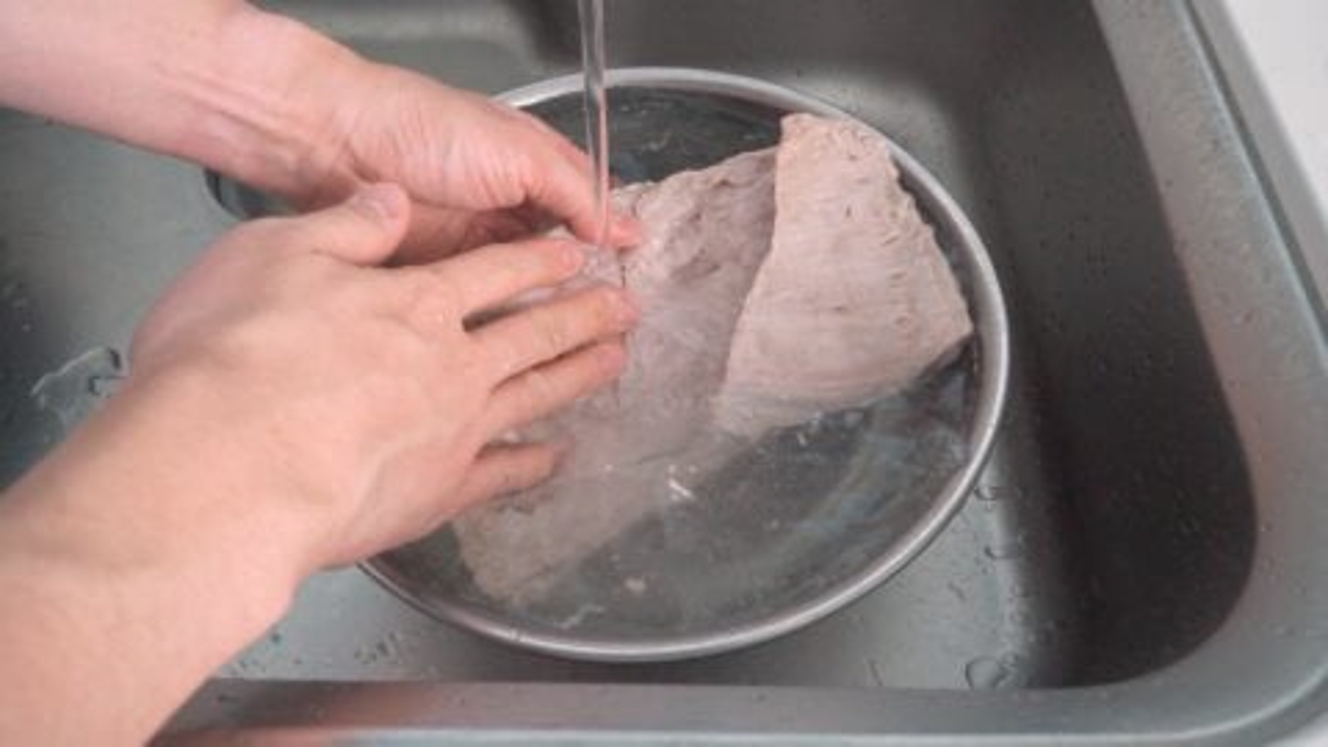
### Could you estimate how far the slab of meat @ 731,338 is from the camera? Roughly is fine.
71 centimetres.

